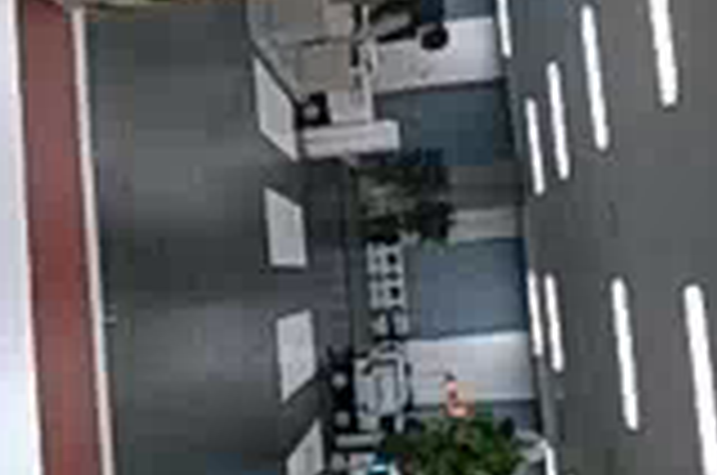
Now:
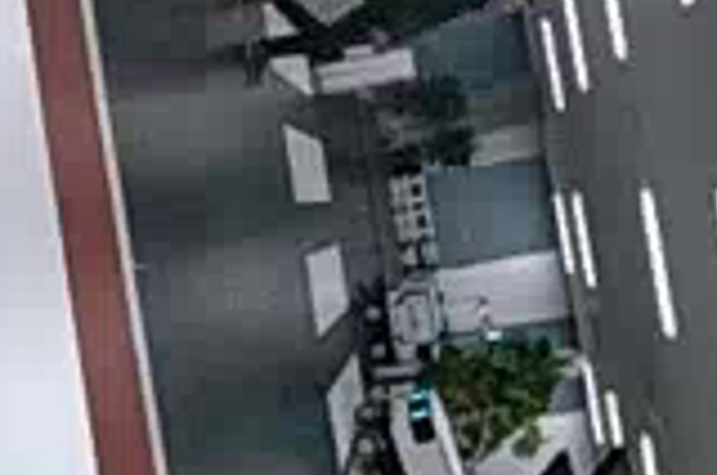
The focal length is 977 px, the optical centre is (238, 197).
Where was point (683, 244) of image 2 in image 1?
[650, 338]
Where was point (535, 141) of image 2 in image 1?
[513, 221]
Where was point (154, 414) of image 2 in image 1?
[110, 469]
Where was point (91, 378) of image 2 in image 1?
[50, 429]
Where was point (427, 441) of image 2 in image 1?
out of view
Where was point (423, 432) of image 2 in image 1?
out of view
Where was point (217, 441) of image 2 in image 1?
out of view
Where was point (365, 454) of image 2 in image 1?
out of view
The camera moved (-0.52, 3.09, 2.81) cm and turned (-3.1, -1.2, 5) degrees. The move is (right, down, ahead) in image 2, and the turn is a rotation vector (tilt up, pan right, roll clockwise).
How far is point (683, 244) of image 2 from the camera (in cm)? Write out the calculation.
In image 1: (650, 338)
Lens distortion: small
Without the rotation = (650, 338) rotated by (3.1, 1.2, -5) degrees = (681, 248)
Parallax in y = 248 - 244 = 4 px, too small to triangulate
Depth by eye ≈ 715.1 cm
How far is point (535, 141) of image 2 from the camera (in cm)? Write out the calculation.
In image 1: (513, 221)
Lens distortion: small
Without the rotation = (513, 221) rotated by (3.1, 1.2, -5) degrees = (534, 143)
Parallax in y = 143 - 141 = 2 px, too small to triangulate
Depth by eye ≈ 1031.8 cm
